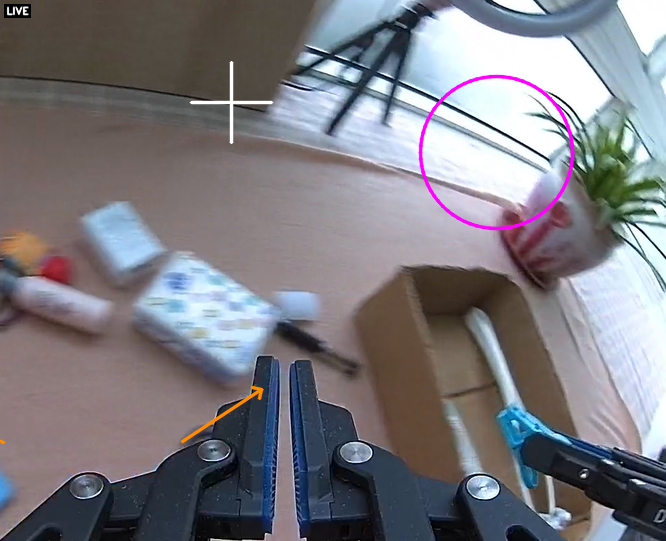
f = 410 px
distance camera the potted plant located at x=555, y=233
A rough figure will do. approximately 19 in
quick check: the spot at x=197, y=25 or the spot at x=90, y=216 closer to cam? the spot at x=90, y=216
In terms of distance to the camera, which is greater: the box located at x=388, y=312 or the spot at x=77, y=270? the box located at x=388, y=312
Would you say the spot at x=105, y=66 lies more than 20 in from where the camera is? no
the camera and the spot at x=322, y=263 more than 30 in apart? no
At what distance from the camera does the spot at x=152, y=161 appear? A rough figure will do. approximately 12 in
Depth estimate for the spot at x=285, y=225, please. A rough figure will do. approximately 13 in
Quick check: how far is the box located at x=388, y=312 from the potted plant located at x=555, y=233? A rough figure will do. approximately 13 in
